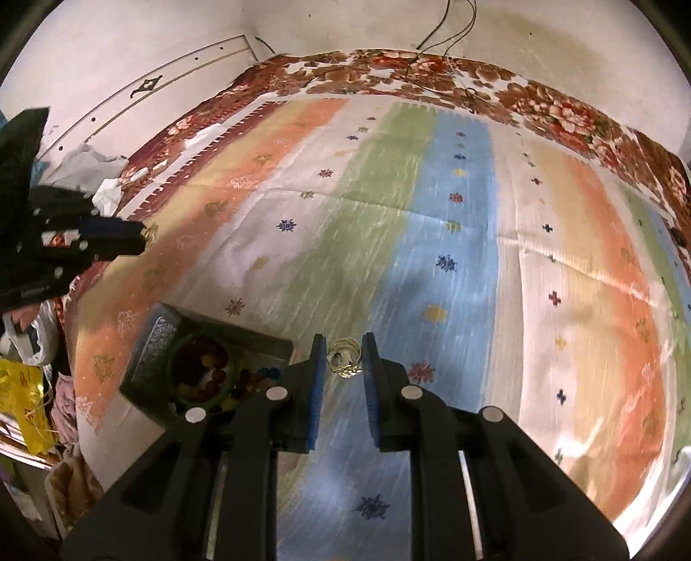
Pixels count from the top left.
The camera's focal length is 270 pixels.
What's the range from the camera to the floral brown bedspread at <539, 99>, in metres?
Roughly 0.522 metres

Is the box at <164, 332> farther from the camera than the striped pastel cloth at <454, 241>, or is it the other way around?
The striped pastel cloth

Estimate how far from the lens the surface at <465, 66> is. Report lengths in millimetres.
Roughly 639 millimetres

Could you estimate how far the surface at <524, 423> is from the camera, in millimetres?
Roughly 154 millimetres

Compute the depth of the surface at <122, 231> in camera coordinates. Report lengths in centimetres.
Roughly 13.7 centimetres

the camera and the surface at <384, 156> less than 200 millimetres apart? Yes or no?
No

